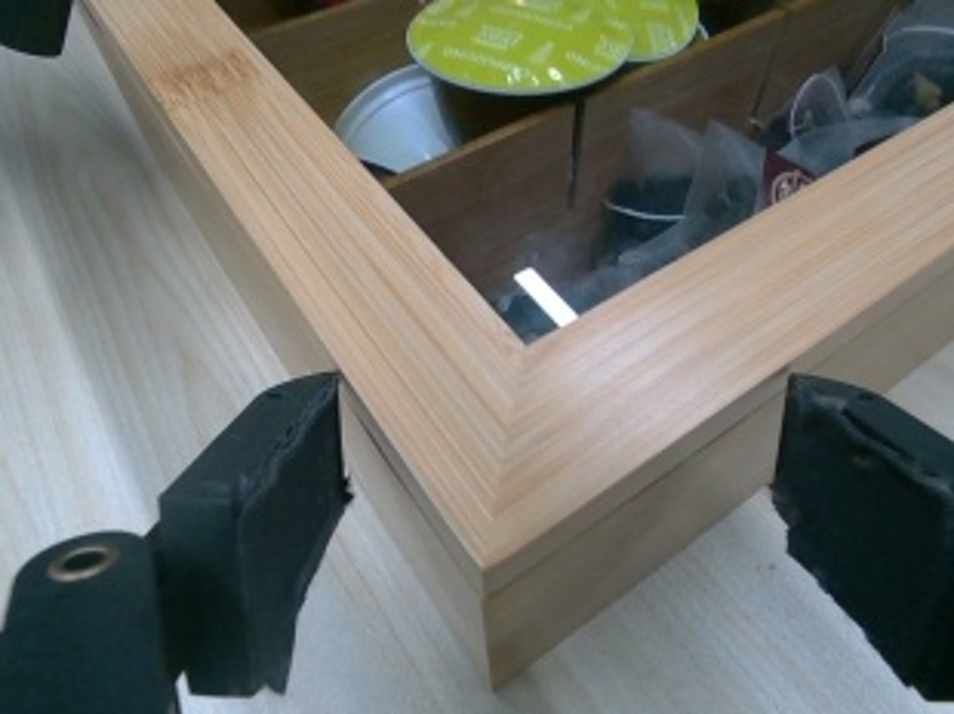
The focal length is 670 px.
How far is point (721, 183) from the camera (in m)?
0.141
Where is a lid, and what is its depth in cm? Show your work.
Pixel: (509, 47)
Opposite edges: (410, 47), (629, 47)
Span in the image = 629 - 410 = 219 px
Physical span ~ 5.1 cm
Depth = focal length * physical span / span in the image = 670 * 5.1 / 219 = 15.6 cm
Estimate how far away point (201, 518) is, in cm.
6.3
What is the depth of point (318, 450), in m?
0.082
